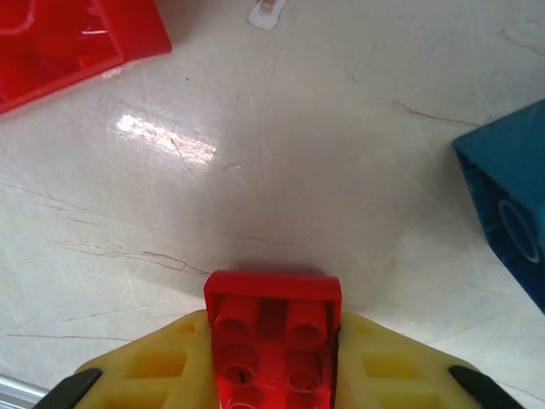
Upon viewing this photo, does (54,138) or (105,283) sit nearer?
(54,138)

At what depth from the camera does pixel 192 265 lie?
0.098 m

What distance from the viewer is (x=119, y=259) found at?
101 millimetres

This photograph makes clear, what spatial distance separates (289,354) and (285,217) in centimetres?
3.5

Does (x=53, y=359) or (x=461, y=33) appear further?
(x=53, y=359)

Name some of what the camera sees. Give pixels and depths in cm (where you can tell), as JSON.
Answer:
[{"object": "larger red brick", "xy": [67, 42]}, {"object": "blue brick", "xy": [511, 221], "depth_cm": 6.6}, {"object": "pale marbled desk", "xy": [297, 145], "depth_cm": 7.7}]

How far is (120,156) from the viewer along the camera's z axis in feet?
0.276

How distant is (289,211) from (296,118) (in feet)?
0.079

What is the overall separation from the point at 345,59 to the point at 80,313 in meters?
0.115

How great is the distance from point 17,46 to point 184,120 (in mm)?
33

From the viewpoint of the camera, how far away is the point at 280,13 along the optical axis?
6.5 centimetres

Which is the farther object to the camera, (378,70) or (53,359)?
(53,359)

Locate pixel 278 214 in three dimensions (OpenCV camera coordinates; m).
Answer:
(0.002, 0.002, 0.087)

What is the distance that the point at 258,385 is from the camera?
0.091 metres

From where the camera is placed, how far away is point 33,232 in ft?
0.326

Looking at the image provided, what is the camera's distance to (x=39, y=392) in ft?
0.469

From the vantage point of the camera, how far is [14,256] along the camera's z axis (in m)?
0.105

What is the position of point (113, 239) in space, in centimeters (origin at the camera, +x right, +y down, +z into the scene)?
(-4.5, 1.0, 9.7)
